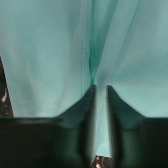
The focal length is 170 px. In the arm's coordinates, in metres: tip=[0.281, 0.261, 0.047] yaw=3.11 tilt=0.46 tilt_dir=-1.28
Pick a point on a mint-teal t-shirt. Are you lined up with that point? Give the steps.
Mint-teal t-shirt: pixel (157, 40)
Where the gripper would land: (105, 74)
Error right in the image ≈ 0.048 m
Error up in the image ≈ 0.038 m
Image right, in the arm's axes = (cos(yaw), sin(yaw)) = (cos(3.11), sin(3.11)) = (-1.000, 0.032)
Image up, in the arm's axes = (-sin(yaw), cos(yaw)) = (-0.032, -1.000)
Move = error right × image right + error up × image up = 0.048 × (-1.000, 0.032) + 0.038 × (-0.032, -1.000) = (-0.049, -0.036) m
New position = tip + move = (0.281, 0.261) + (-0.049, -0.036) = (0.232, 0.225) m
Distance to move = √((-0.049)² + (-0.036)²) = 0.061 m
Lined up (within 0.02 m)? 0.061 ≥ 0.02, so no
